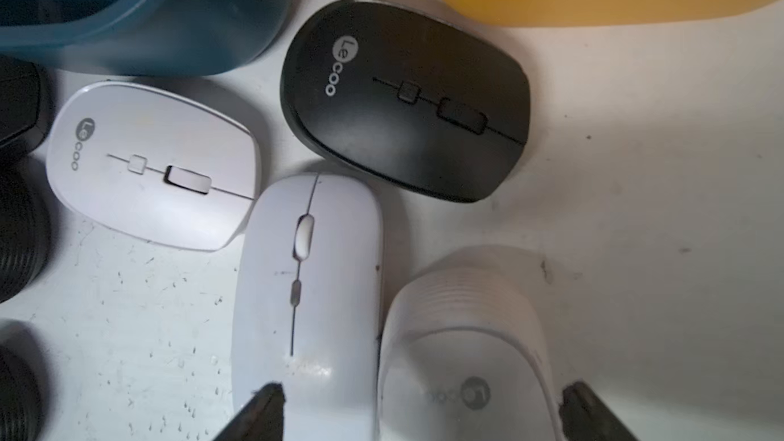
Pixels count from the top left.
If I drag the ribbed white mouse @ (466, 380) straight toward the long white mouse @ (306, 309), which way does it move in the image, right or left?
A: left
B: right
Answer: A: left
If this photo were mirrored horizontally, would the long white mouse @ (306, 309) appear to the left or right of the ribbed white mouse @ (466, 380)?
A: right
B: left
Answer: A: right
